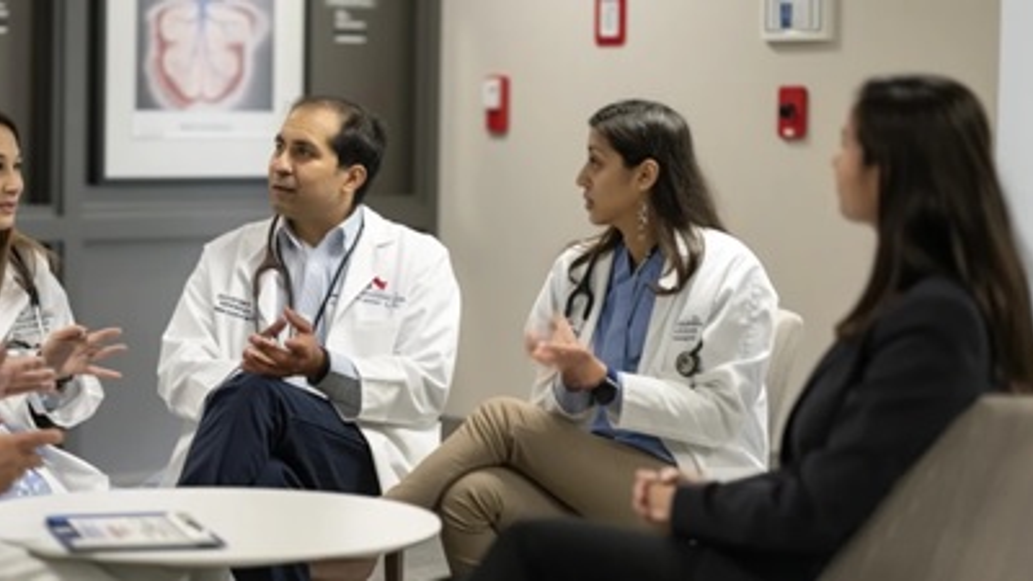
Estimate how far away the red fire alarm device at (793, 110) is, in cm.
651.6
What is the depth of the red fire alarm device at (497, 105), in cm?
734.4
